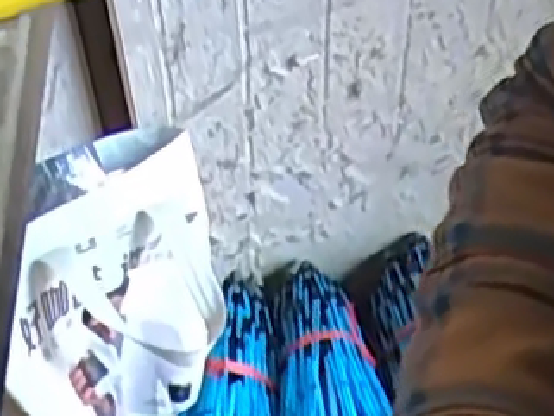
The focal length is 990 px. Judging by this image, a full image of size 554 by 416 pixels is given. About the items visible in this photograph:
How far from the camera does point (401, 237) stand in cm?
114.5

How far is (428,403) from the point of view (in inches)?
11.81

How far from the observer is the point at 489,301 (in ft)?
1.064

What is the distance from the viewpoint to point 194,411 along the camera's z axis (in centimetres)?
96.4

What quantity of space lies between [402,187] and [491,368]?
788 millimetres

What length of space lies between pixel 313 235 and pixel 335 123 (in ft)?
0.546

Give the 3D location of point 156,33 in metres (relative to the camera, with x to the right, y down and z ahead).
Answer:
(-0.111, -0.160, 0.912)

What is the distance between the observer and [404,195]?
1.093 meters

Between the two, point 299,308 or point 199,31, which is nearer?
point 199,31

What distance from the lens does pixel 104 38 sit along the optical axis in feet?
3.073

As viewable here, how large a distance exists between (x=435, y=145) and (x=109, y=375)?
422 mm

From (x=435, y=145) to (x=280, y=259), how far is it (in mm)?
229

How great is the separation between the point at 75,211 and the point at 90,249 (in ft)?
0.144

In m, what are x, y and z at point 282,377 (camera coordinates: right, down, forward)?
(0.005, 0.175, 1.028)

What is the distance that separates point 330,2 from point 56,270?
1.138 feet

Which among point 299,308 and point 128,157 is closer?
point 128,157

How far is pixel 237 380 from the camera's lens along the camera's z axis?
1011 mm

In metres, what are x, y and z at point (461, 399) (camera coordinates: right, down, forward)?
(0.054, 0.057, 0.294)

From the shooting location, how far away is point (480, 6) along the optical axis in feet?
2.977

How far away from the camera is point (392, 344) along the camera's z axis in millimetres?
1054
